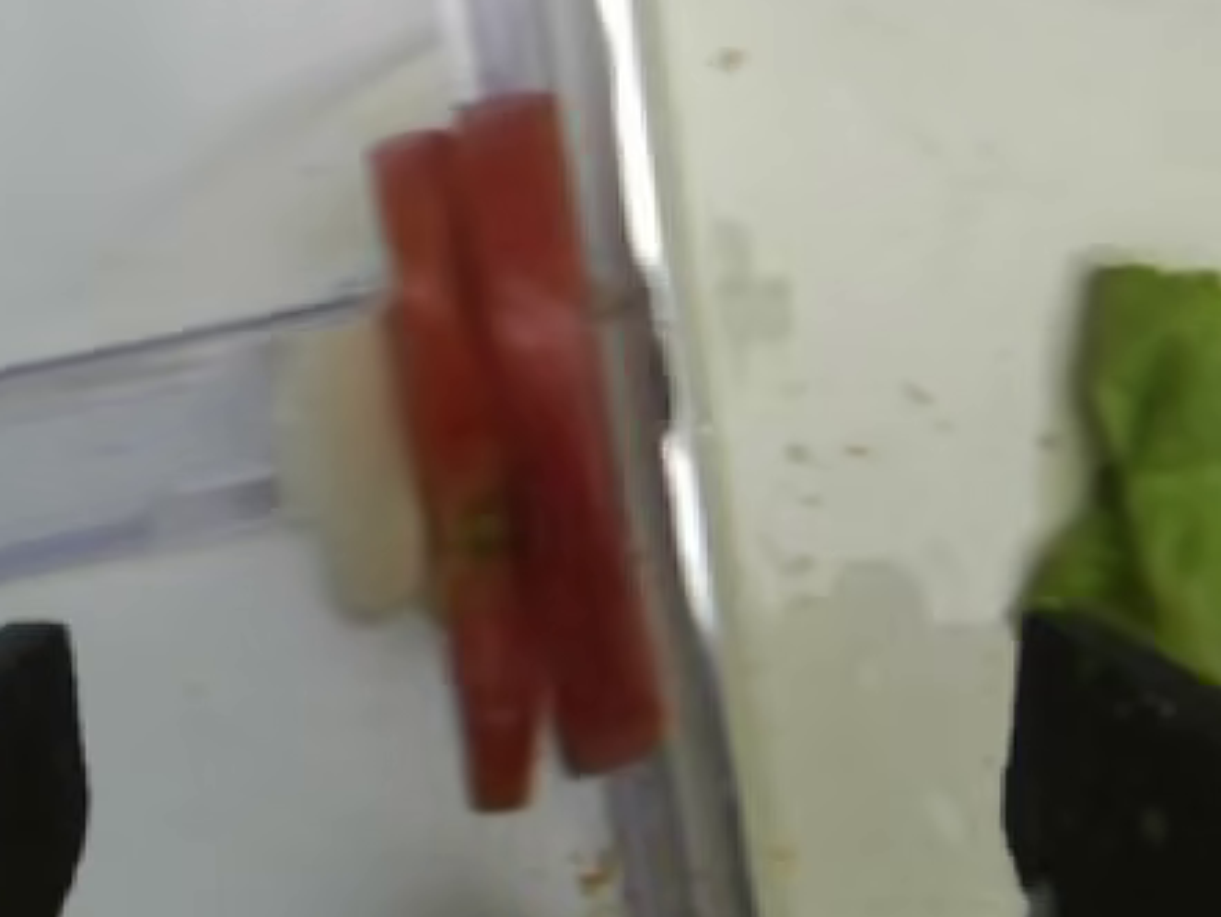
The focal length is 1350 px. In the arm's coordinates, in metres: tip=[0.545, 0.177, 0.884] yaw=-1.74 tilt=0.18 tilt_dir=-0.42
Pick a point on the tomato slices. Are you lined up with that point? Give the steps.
Tomato slices: at (512, 548)
Spot straight below the gripper: (527, 559)
Error right in the picture ≈ -0.001 m
Error up in the picture ≈ 0.000 m
Picture right, in the arm's axes = (cos(yaw), sin(yaw)) = (cos(-1.74), sin(-1.74)) = (-0.168, -0.986)
Picture up, in the arm's axes = (-sin(yaw), cos(yaw)) = (0.986, -0.168)
Move = error right × picture right + error up × picture up = -0.001 × (-0.168, -0.986) + 0.000 × (0.986, -0.168) = (0.000, 0.001) m
New position = tip + move = (0.545, 0.177) + (0.000, 0.001) = (0.545, 0.178) m
Length of the move = √(0.000² + 0.001²) = 0.001 m
Lined up (within 0.02 m)? 0.001 < 0.02, so yes
